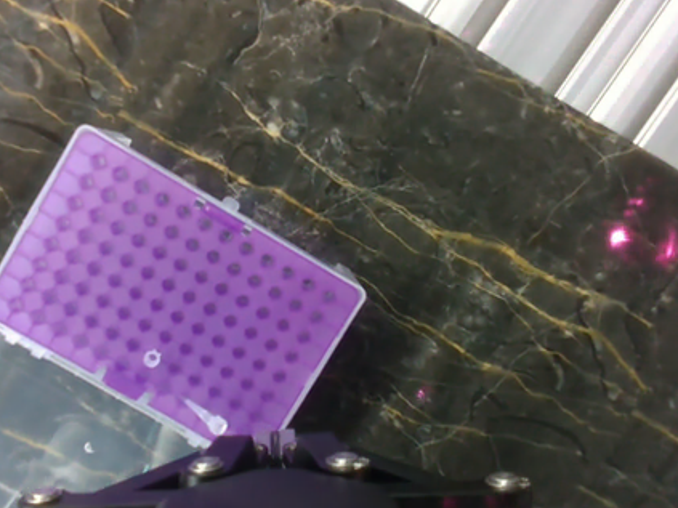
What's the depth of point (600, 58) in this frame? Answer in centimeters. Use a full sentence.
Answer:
Point (600, 58) sits 31.1 cm from the camera.
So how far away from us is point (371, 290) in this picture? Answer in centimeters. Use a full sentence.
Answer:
The picture puts point (371, 290) at a depth of 31.8 cm.
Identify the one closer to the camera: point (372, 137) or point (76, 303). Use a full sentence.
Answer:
Of point (372, 137) and point (76, 303), the lower depth value goes to point (76, 303).
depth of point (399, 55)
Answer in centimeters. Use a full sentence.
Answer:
The depth of point (399, 55) is 30.5 cm.
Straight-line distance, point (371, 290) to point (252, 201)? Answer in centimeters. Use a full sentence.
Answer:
The 3D distance between point (371, 290) and point (252, 201) comes to 6.5 cm.
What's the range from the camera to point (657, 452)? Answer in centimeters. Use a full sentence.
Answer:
The estimated depth of point (657, 452) from the camera is 33.6 cm.
